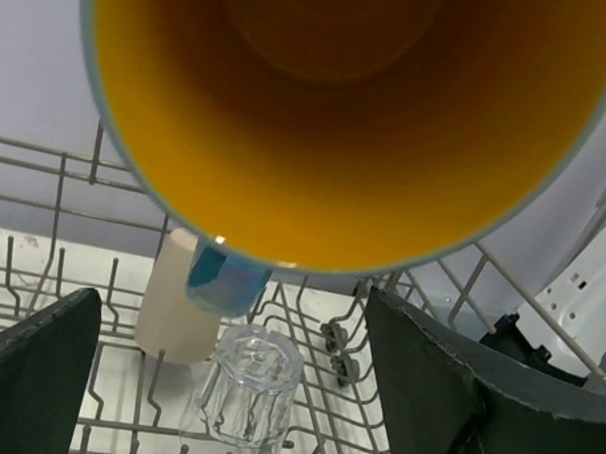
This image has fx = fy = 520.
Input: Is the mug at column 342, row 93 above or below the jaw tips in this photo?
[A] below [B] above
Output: [B]
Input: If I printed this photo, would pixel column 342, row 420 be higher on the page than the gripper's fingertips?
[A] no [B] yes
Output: [A]
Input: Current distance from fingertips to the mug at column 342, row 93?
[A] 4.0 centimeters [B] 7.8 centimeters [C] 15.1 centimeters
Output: [B]
